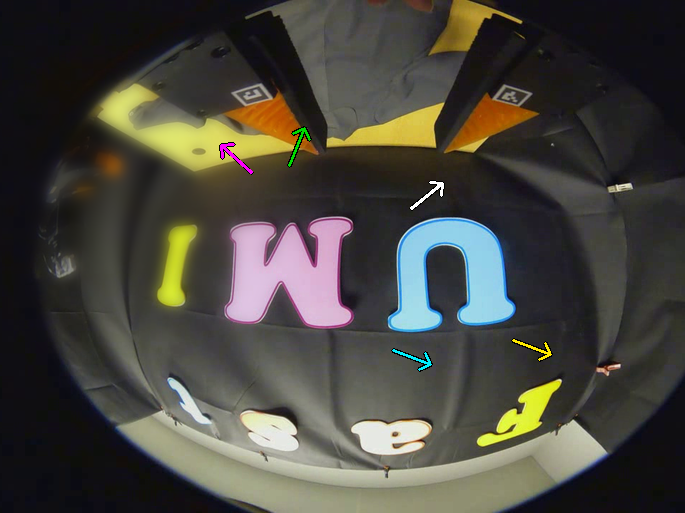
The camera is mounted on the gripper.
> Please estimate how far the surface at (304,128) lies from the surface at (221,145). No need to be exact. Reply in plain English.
The distance is about 28 inches.
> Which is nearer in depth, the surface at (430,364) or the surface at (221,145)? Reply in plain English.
Closer: the surface at (430,364)
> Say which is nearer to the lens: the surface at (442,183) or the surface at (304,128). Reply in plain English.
The surface at (304,128) is nearer the lens.
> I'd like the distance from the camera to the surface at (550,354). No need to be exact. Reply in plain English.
About 16 inches from the camera.
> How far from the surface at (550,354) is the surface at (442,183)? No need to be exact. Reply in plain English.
It's about 27 inches.
